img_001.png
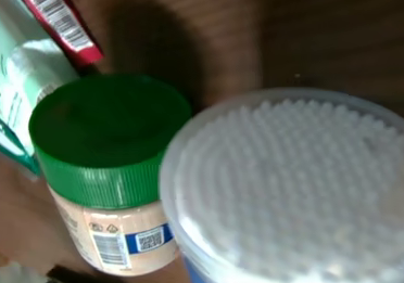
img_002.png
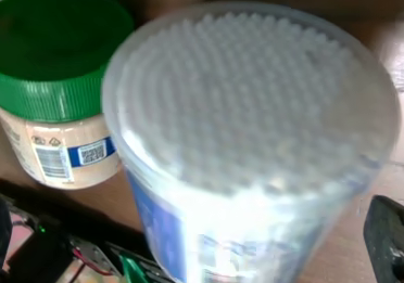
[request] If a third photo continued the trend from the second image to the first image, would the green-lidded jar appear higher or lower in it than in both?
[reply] Lower
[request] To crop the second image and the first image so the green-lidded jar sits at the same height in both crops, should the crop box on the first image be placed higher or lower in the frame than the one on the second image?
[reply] Lower
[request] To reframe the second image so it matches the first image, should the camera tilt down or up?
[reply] Up
